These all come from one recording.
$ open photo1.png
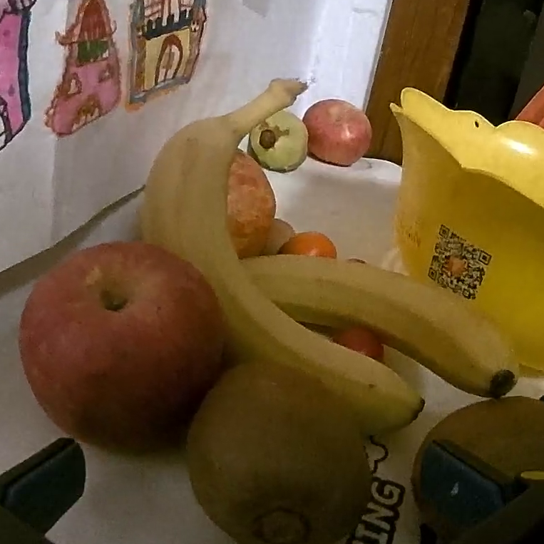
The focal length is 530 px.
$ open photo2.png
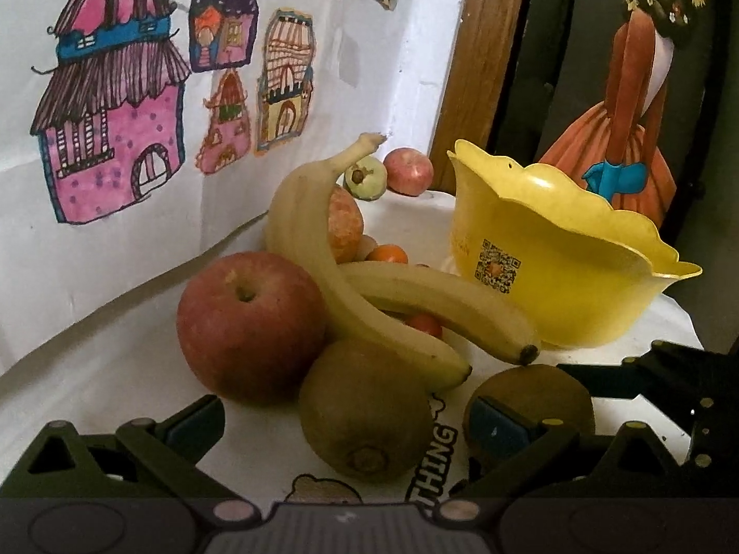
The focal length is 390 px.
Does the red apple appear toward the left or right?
Left

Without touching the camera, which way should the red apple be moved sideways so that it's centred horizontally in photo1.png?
Right

